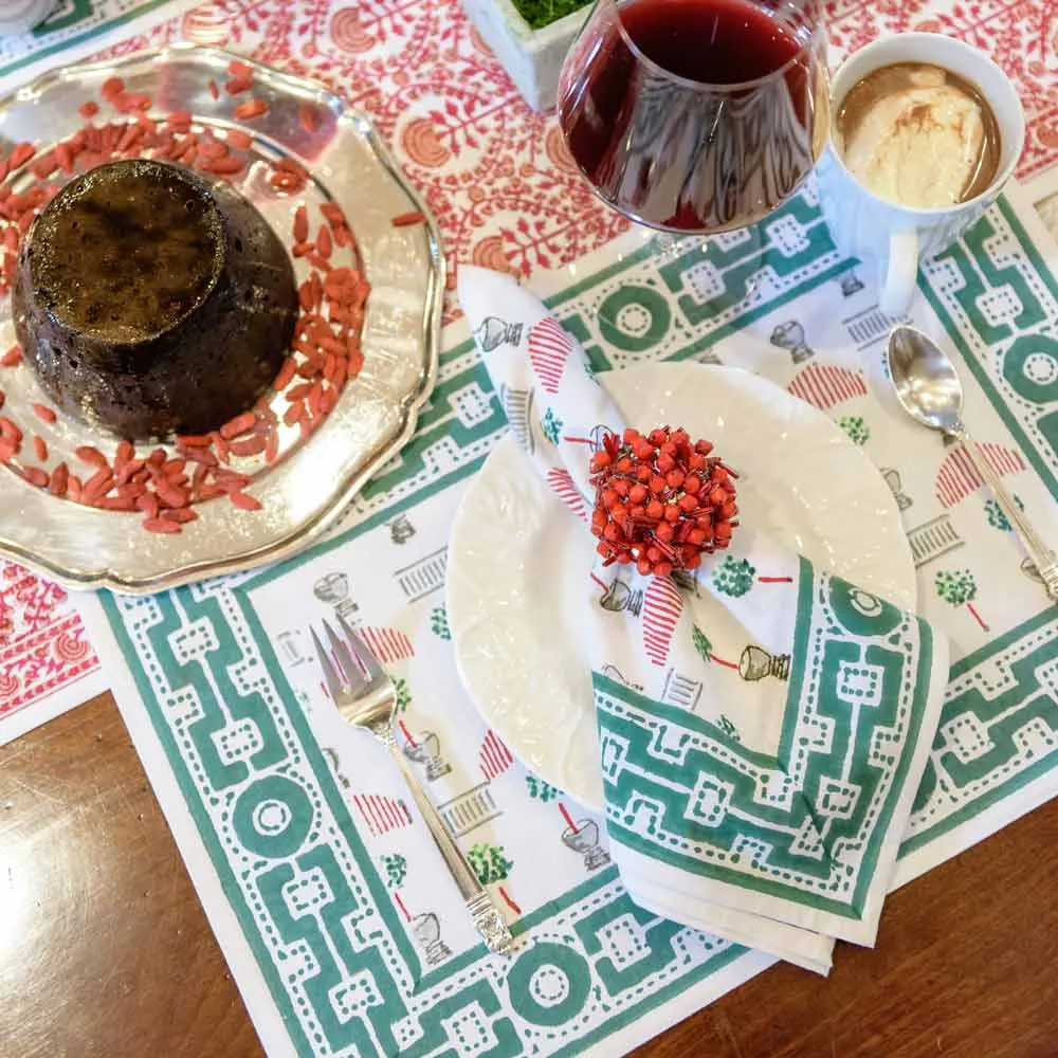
When the white ceramic mug seen at column 909, row 223 is compared to the white napkin seen at column 729, row 689, the one with the greater longest dimension is the white napkin.
Edge to edge, the white napkin seen at column 729, row 689 spans 13.5 cm.
The real-world distance between the white napkin seen at column 729, row 689 and the white ceramic mug seen at column 909, row 223 is approximately 21.1 cm.
A ruler laid along the spoon bowl seen at column 925, row 380 would read about 5.4 cm.
